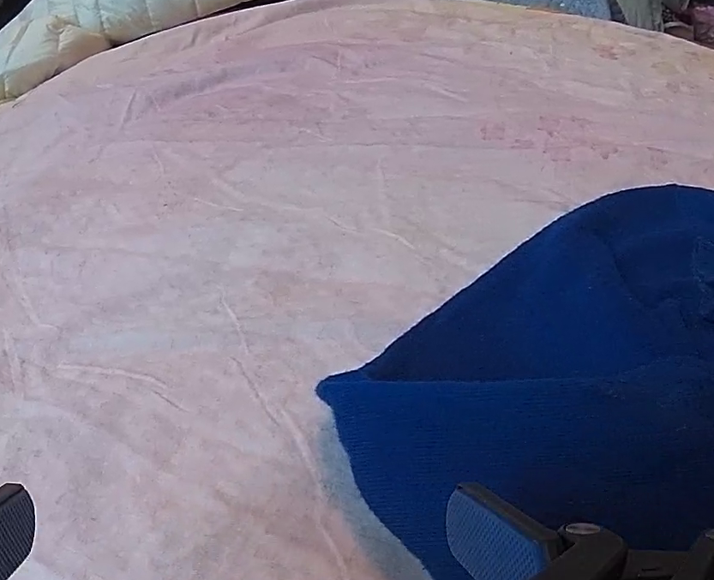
**Question:** camera to the spot at pixel column 690, row 106 distance pls
Give it in millimetres. Say it as you would aloud.
**Answer:** five hundred twenty-one millimetres

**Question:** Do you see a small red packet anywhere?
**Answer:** nope

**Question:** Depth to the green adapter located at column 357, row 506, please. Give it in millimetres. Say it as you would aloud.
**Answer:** can't see any green adapter

**Question:** Locate the pink bedspread with one point.
**Answer:** column 165, row 212

